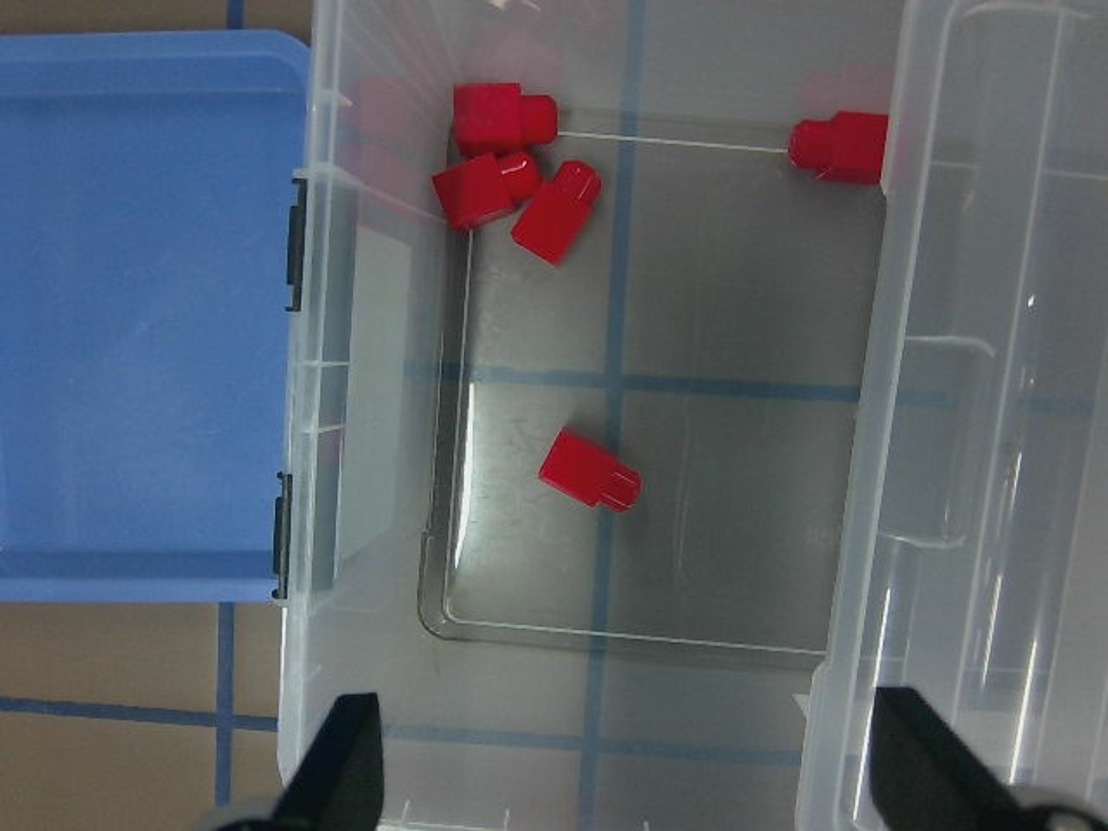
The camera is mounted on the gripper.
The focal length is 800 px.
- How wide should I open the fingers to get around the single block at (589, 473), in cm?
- 3.3 centimetres.
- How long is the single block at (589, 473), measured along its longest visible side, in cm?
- 5.7 centimetres.
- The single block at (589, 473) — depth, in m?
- 0.458 metres.
